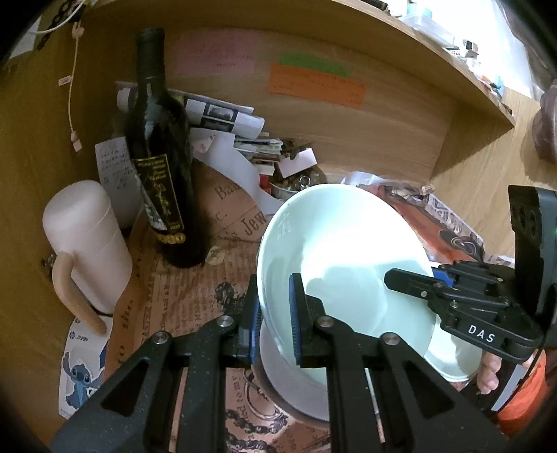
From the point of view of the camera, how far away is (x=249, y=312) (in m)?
0.09

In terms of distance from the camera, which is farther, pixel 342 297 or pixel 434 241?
pixel 434 241

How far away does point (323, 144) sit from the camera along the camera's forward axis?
439 millimetres

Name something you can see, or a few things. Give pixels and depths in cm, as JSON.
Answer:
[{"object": "wine bottle", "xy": [160, 167], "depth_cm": 17.7}, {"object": "pale green bowl", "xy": [345, 258], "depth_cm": 17.5}]

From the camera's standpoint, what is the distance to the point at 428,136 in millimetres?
450

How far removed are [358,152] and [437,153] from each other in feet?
0.95

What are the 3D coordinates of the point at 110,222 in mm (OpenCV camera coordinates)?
(-158, -1, 156)

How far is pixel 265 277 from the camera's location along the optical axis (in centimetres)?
10.8

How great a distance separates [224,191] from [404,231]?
0.23 m

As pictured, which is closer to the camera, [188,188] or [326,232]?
[326,232]

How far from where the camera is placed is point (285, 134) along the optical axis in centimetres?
41.3

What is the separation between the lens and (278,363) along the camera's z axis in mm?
122

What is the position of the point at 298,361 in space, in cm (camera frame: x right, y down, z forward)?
(0.8, 5.1, 6.8)

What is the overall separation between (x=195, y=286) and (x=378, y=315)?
0.668 feet

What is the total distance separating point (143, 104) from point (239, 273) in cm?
22.5

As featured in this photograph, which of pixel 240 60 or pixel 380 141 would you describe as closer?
pixel 240 60

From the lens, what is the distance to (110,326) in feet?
0.50

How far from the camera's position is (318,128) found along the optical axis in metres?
0.42
